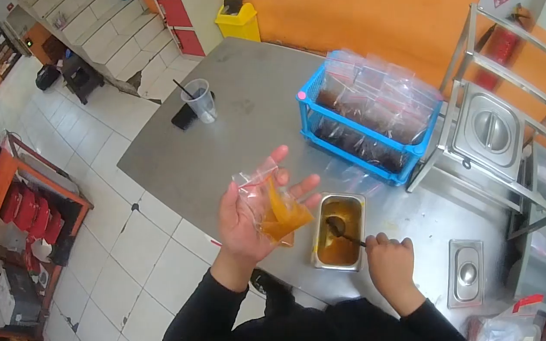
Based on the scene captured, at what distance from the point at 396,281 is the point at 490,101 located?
1.384 feet

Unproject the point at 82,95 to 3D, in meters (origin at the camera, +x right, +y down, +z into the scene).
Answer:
(-2.061, -0.818, 2.244)

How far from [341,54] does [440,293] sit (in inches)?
25.21

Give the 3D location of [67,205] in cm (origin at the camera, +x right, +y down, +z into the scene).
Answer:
(-155.7, 24.6, 154.8)

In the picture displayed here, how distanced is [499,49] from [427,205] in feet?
3.834

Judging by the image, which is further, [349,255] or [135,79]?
[135,79]

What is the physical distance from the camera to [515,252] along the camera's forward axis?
477 mm

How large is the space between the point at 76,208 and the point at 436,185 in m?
2.193

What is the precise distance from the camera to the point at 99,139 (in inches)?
81.22

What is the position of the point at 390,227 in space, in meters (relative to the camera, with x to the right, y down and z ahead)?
(0.285, 0.138, 0.594)

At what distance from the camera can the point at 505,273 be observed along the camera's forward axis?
0.464m

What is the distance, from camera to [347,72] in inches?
22.90

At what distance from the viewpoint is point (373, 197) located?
0.652 meters

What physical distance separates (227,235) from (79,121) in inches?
107.78

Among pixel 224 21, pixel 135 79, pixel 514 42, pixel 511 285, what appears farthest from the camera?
pixel 135 79

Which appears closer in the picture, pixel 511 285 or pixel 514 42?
pixel 511 285

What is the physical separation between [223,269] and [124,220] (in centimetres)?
166.0

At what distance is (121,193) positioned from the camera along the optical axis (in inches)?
69.41

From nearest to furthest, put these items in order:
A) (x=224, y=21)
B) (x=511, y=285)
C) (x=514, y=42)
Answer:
(x=511, y=285) < (x=514, y=42) < (x=224, y=21)

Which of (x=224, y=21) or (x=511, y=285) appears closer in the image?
(x=511, y=285)

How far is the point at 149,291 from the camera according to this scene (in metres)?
1.408

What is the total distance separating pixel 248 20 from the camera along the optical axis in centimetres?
185.6

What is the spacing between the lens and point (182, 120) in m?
0.851
